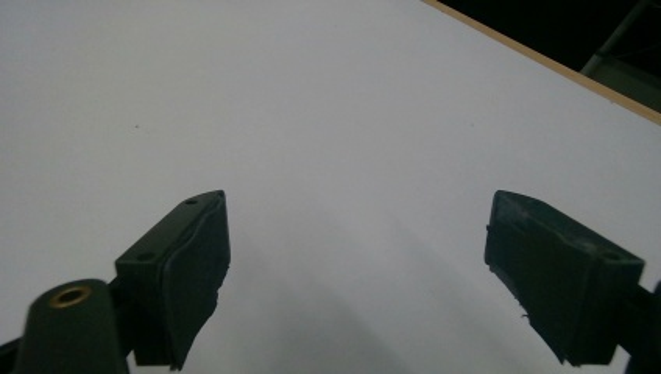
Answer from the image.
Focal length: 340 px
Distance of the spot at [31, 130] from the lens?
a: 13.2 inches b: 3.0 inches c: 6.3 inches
c
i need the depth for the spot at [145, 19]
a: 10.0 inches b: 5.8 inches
a
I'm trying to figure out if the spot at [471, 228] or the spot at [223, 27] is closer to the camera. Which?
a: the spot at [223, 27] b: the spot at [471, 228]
b
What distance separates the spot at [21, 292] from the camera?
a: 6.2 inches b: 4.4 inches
b
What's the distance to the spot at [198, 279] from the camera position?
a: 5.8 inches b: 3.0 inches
b
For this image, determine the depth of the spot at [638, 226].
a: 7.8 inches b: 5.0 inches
a
